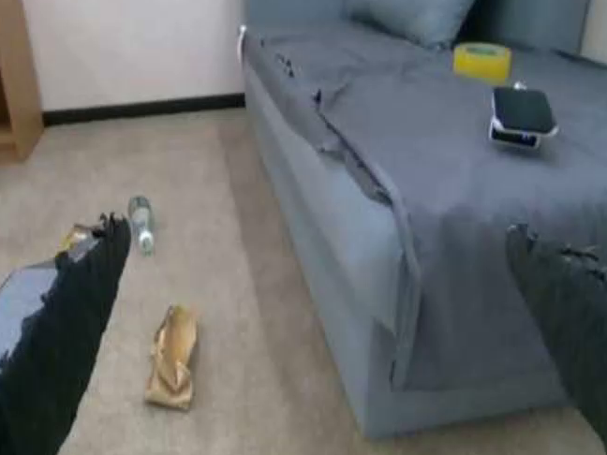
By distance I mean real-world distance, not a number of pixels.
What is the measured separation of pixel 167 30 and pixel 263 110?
2.674 ft

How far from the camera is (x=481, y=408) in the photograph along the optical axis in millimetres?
732

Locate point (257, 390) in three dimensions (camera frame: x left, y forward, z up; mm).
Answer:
(81, 788, -213)

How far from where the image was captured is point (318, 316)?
0.924m

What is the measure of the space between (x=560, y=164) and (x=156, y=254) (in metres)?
0.853

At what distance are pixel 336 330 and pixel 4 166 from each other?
1.321 meters

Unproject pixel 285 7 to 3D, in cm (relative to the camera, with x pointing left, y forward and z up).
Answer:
(7.0, 173.2, 62.2)

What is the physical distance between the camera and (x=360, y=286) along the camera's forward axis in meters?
0.611

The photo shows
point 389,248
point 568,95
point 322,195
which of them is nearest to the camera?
point 389,248

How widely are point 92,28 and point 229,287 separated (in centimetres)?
120.7

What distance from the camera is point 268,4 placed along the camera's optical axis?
1721 millimetres

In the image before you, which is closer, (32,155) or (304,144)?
(304,144)

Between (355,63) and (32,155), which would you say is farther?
(32,155)

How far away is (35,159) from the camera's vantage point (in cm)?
155.3

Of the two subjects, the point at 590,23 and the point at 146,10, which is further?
the point at 146,10

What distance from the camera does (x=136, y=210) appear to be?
115.2cm

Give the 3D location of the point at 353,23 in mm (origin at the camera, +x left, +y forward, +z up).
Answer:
(-171, 1587, 525)

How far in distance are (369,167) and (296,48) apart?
0.663 m

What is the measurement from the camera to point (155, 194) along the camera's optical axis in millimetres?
1350

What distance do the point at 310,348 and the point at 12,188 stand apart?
1.077m

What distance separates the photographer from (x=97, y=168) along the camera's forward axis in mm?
1501

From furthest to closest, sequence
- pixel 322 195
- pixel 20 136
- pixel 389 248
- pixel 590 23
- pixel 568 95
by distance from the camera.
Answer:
pixel 20 136
pixel 590 23
pixel 568 95
pixel 322 195
pixel 389 248

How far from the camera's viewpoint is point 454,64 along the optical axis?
1.045m
